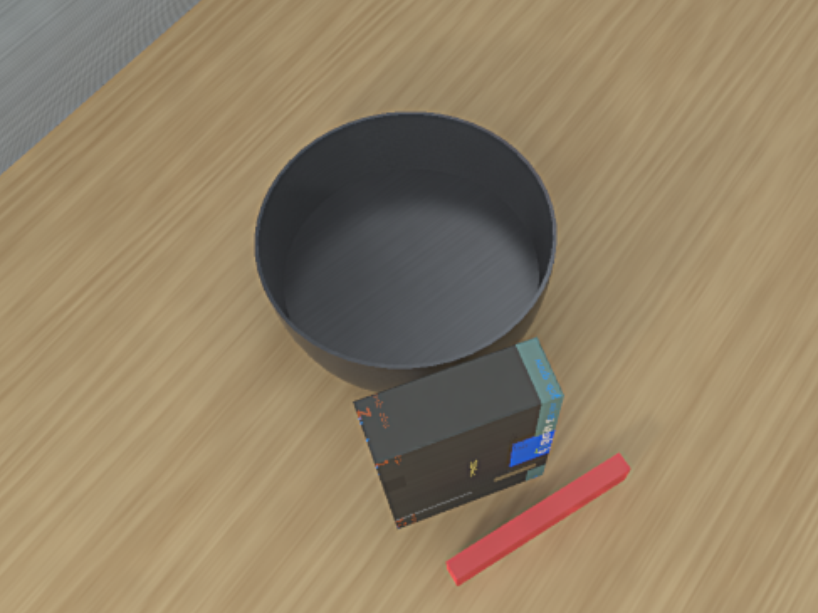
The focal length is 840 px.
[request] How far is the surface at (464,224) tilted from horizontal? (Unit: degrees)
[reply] 0°
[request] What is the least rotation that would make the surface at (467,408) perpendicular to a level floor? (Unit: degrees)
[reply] 90°
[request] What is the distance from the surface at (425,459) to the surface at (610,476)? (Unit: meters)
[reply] 0.108m
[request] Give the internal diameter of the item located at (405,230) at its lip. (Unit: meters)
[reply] 0.144m
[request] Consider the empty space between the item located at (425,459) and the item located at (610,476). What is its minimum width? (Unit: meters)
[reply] 0.014m
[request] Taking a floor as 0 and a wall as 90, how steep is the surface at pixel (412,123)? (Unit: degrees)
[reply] 88°
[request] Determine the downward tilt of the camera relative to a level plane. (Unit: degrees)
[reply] 62°
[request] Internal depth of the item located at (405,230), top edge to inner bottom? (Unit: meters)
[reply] 0.042m
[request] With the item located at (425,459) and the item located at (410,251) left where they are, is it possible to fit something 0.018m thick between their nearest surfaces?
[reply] Yes
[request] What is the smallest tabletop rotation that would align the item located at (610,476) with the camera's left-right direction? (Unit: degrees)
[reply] 30°
